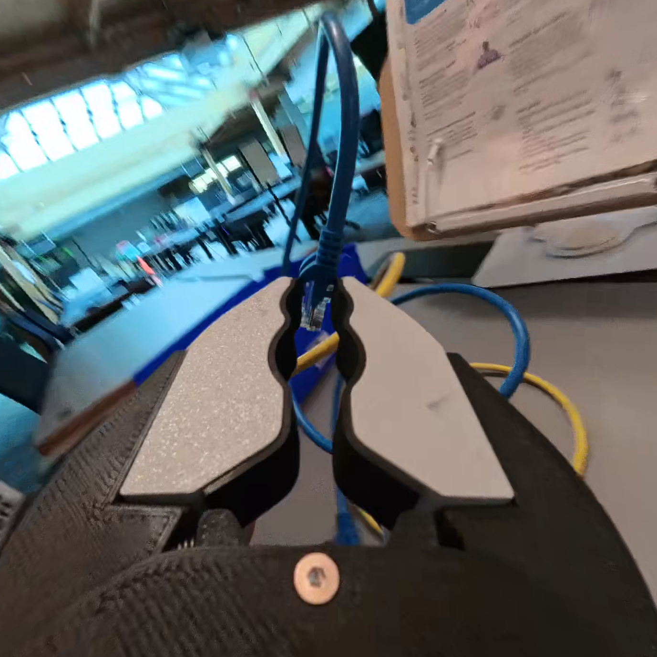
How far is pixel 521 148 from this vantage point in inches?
13.67

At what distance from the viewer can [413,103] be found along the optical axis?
426 mm

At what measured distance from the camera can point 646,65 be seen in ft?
0.909

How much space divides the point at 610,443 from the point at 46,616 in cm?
29.3

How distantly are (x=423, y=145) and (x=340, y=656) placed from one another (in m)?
0.467

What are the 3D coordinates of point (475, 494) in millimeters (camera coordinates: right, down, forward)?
(24, 27, 66)

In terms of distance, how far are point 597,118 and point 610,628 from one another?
1.214ft

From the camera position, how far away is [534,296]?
411 mm

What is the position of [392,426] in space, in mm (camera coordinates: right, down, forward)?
(12, 19, 77)

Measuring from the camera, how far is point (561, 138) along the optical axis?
0.323 m

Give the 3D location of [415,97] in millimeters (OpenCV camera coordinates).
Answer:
(98, -264, 423)

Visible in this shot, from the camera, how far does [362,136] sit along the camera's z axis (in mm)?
4477

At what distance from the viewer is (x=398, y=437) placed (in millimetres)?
75

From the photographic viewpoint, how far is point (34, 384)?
1.195m

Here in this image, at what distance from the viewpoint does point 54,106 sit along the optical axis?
15.344 ft

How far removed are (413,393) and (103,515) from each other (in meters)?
0.061
